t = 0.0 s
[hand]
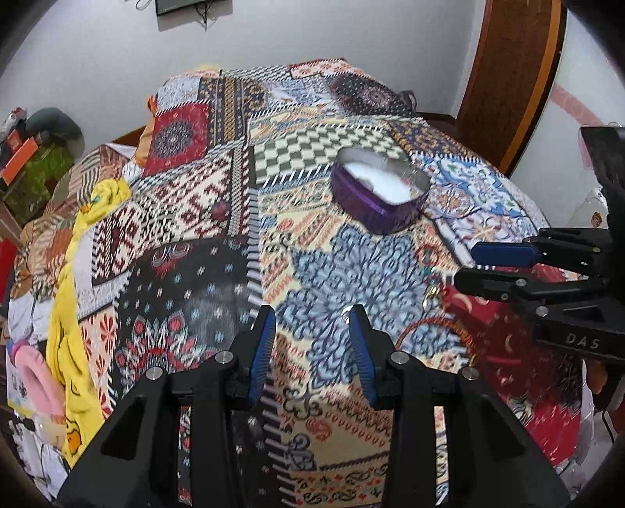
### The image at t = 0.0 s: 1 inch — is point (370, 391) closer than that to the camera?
No

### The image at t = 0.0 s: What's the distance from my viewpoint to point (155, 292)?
6.2 inches

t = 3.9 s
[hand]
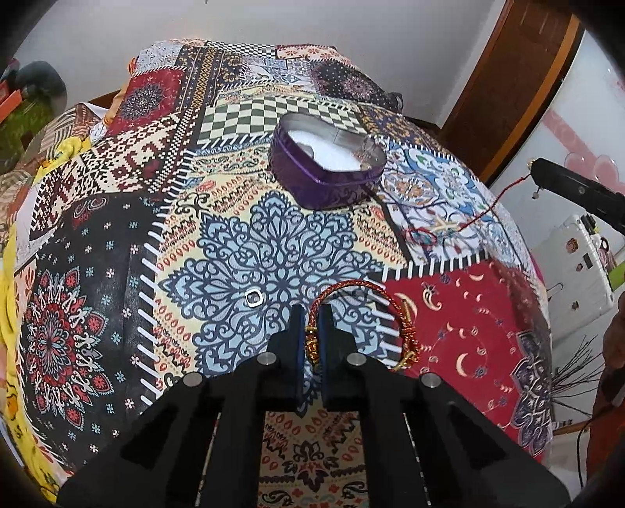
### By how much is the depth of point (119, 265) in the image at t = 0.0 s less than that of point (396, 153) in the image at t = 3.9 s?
2.7 inches

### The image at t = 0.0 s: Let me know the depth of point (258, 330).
3.7 inches

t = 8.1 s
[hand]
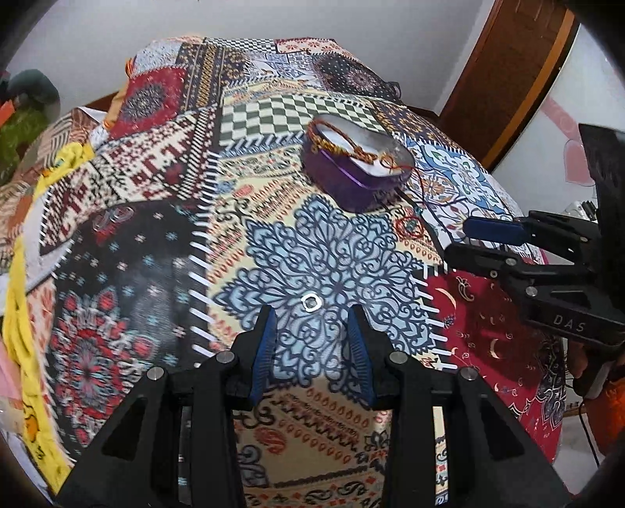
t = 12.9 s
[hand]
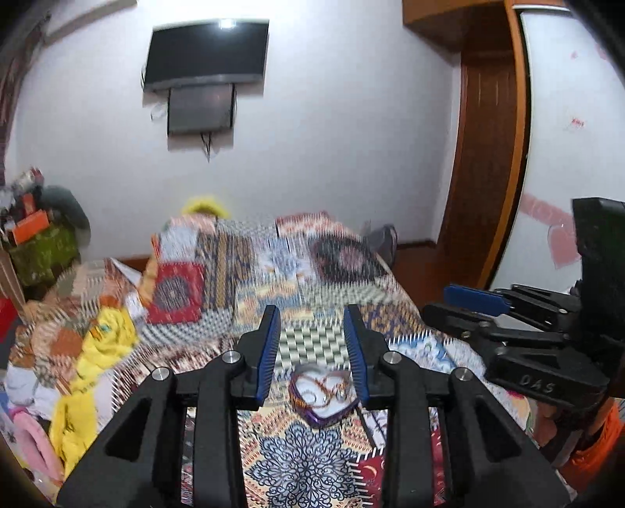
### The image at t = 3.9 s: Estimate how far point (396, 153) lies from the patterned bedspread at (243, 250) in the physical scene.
9.1 inches

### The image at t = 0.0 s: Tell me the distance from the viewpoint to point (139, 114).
38.5 inches

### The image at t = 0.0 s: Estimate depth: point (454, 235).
7.9 inches

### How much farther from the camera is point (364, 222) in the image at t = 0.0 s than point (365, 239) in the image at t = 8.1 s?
1.7 inches

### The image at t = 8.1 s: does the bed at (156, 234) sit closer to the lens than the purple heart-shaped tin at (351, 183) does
Yes

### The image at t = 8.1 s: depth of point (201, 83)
15.7 inches

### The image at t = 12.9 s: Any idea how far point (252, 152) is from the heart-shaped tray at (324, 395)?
54.9 inches

